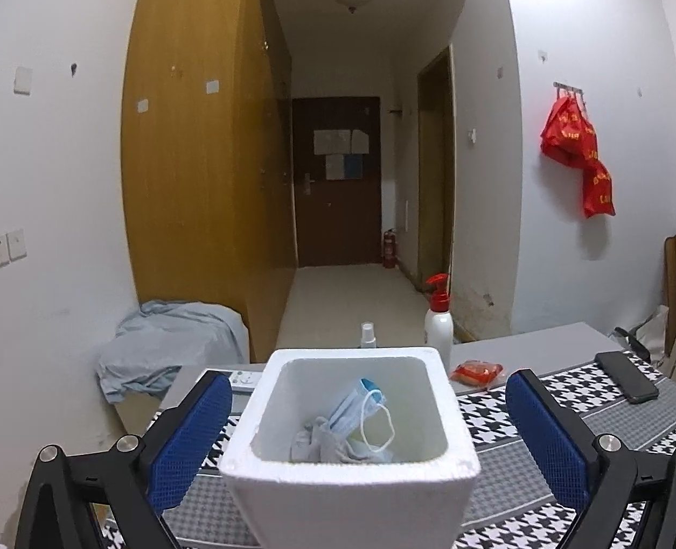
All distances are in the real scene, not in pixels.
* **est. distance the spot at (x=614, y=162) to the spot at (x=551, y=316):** 0.95 m
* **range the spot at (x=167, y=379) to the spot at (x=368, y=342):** 0.89 m
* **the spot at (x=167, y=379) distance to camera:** 1.02 m
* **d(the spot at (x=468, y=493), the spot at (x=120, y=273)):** 1.60 m
